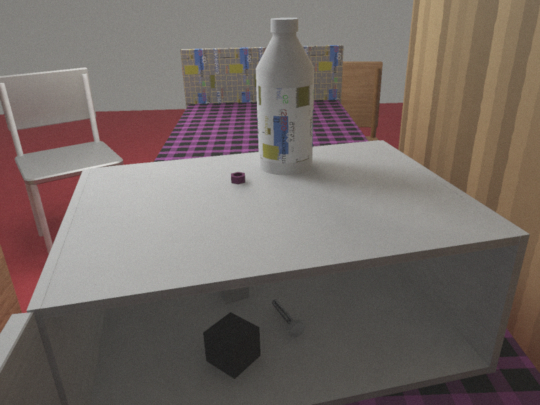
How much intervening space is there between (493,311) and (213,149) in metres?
0.812

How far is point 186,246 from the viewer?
1.267ft

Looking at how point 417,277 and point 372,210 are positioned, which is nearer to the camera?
point 372,210

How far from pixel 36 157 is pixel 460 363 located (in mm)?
2288

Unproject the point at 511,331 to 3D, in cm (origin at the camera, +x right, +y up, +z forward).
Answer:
(50.7, -26.9, 95.0)

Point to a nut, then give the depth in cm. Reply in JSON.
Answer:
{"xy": [237, 177], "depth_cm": 50.4}

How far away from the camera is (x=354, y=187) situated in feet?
1.612

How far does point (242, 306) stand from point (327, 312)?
4.02 inches

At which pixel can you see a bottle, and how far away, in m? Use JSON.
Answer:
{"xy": [285, 102], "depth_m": 0.494}

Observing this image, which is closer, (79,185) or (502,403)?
(502,403)

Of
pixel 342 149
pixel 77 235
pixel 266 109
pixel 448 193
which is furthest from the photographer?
pixel 342 149

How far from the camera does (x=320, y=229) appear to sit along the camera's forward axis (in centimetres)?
40.9

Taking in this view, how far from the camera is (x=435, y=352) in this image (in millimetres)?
472

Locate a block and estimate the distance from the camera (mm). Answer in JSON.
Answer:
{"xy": [232, 344], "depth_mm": 433}

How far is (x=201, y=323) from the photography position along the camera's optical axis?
1.712 feet

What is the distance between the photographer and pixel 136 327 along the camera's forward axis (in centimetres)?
51.9

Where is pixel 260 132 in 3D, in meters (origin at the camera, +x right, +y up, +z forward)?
(-0.011, 0.081, 0.528)

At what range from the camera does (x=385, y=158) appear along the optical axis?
572 millimetres

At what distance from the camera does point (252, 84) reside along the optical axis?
61.85 inches

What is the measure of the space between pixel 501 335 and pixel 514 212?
57.4 centimetres
